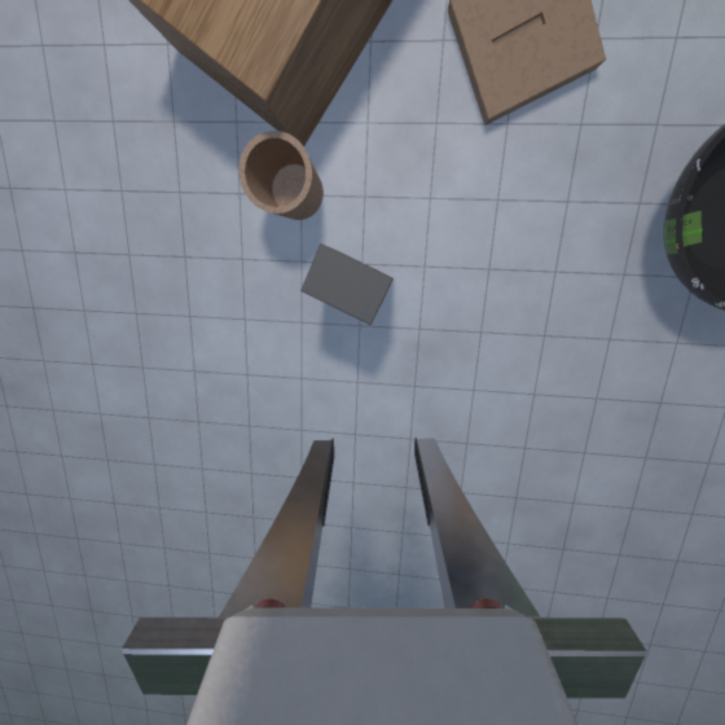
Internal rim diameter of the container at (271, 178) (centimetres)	3.8 cm
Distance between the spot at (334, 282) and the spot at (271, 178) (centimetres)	10.6 cm
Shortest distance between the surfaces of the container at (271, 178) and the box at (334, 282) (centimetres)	3.0 cm
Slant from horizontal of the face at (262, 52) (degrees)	0 degrees
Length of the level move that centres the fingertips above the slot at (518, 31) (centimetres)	21.7 cm
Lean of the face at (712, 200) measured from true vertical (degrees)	90 degrees
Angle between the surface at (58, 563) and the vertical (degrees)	90 degrees
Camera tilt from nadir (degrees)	15 degrees
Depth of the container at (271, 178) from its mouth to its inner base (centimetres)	4.1 cm
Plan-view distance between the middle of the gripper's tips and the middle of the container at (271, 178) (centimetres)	13.6 cm
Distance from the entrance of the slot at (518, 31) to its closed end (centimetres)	0.3 cm
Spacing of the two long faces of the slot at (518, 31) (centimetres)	0.7 cm
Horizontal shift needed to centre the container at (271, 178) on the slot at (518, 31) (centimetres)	16.8 cm
